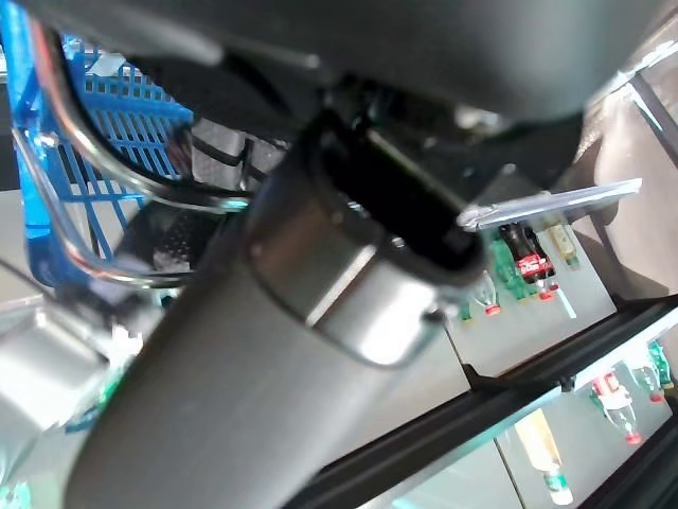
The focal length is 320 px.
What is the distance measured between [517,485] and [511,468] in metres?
0.042

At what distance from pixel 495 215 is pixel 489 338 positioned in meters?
0.394

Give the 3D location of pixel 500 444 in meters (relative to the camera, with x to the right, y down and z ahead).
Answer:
(0.438, 0.475, 0.873)

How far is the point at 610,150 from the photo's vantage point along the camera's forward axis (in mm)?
1247

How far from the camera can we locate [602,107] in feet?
4.043

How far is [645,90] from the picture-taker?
3.642ft

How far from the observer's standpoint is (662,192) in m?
1.156

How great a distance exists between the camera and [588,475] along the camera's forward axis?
910mm

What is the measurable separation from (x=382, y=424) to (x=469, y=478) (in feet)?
0.906

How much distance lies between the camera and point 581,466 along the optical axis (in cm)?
91.6

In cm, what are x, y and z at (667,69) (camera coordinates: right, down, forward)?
(111.9, -68.8, 104.8)

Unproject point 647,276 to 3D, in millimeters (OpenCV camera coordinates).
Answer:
(1220, 20, 1253)

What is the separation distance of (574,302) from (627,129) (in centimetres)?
70.0

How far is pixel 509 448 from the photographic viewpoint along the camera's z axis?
2.877 ft

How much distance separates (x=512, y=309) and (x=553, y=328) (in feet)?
0.542

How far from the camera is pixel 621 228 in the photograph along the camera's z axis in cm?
129.1

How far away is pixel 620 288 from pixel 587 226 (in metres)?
0.293

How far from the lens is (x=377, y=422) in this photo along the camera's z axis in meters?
0.781
